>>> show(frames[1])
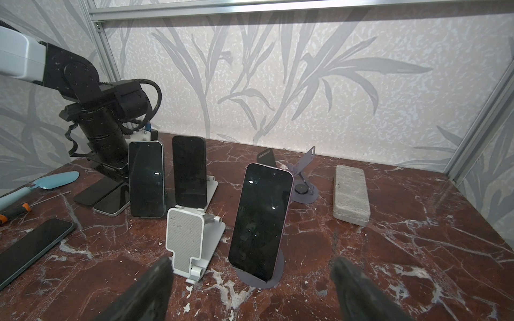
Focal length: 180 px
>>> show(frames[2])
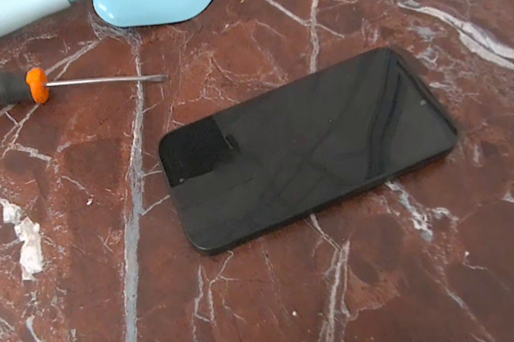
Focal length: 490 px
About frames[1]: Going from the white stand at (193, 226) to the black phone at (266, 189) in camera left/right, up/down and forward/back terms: 11.0 cm right, 5.5 cm up and 2.1 cm back.
